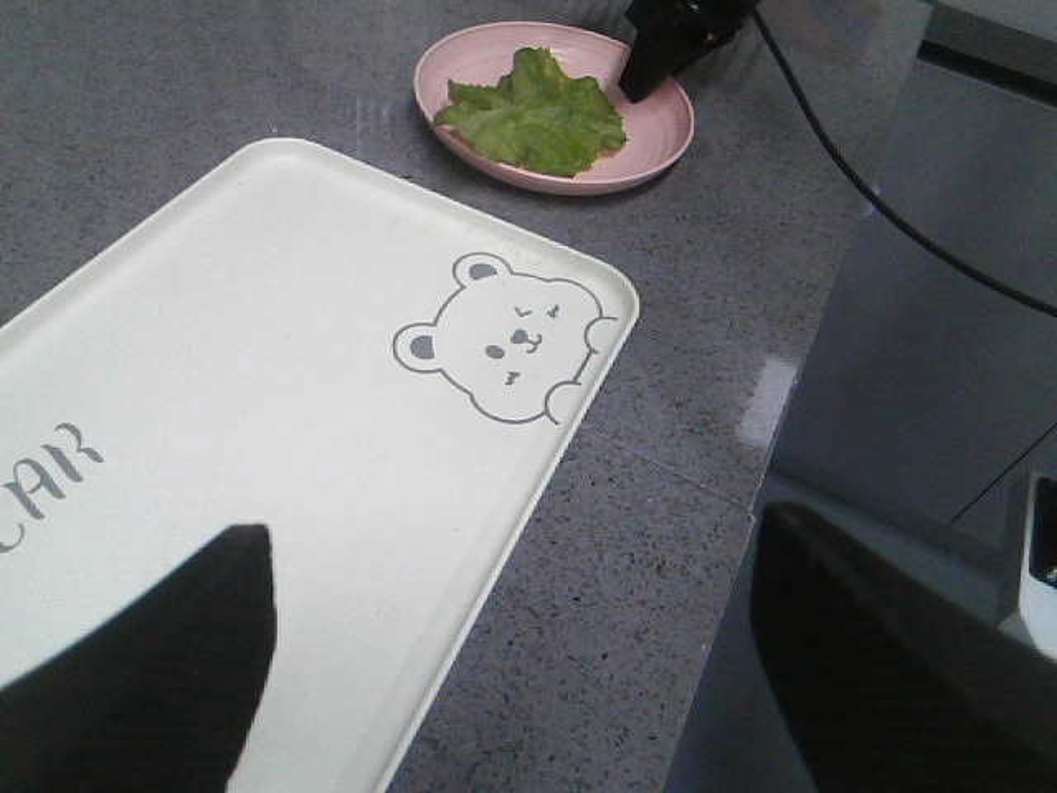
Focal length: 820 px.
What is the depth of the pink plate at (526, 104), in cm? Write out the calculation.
Real size: about 19.4 cm
Edges: (414, 86), (693, 132)
Size in the image = sqrt((693 - 414)^2 + (132 - 86)^2) = 283 px
Depth = focal length * real size / size in the image = 820 * 19.4 / 283 = 56.2 cm
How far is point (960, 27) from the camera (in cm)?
82.9
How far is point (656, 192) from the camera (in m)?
0.558
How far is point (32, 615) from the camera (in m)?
0.320
